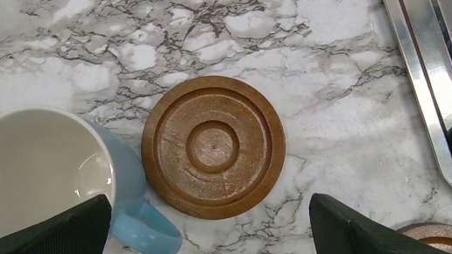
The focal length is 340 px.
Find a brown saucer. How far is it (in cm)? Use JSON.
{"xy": [215, 144], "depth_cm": 26.5}
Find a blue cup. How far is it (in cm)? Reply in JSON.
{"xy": [35, 161], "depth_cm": 21.6}
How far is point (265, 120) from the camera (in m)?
0.259
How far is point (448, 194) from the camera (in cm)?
26.2
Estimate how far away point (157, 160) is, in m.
0.263
